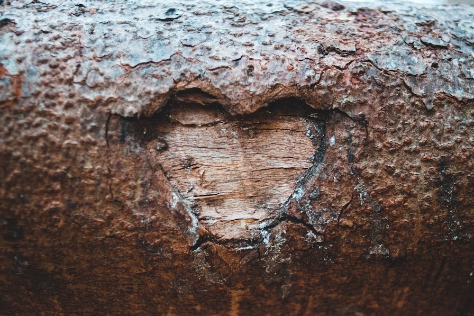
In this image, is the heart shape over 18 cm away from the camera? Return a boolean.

true

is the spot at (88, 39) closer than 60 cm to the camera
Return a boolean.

true

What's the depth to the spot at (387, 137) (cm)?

28.5 cm or so.

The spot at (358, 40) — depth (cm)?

29.6 cm from the camera.

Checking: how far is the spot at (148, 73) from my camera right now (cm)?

Its depth is about 26.7 cm.

